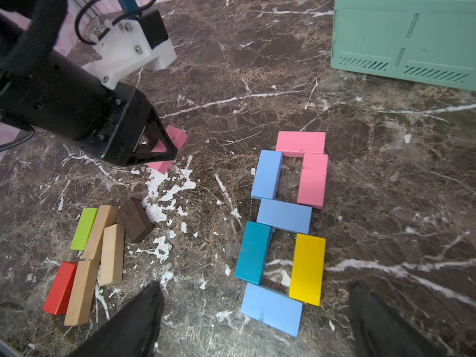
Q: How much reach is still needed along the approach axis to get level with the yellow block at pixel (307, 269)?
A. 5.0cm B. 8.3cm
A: B
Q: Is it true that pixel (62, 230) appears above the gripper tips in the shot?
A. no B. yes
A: B
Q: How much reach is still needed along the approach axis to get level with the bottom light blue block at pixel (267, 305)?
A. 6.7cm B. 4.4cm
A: A
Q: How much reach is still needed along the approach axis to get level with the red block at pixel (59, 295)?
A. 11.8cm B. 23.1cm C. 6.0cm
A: A
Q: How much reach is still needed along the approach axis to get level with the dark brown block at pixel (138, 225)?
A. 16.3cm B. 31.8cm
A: A
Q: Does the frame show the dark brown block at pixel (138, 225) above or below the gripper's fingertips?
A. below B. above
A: B
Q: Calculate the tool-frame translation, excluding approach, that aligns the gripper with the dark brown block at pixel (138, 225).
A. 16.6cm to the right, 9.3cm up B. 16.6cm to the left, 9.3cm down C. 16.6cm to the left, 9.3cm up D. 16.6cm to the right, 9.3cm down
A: B
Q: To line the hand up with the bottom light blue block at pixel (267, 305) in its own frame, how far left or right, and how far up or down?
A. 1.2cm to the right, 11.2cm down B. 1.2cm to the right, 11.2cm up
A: A
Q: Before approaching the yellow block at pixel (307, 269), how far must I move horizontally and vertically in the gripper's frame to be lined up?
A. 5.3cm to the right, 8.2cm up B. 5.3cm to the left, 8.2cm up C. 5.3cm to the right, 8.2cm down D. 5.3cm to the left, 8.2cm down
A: C
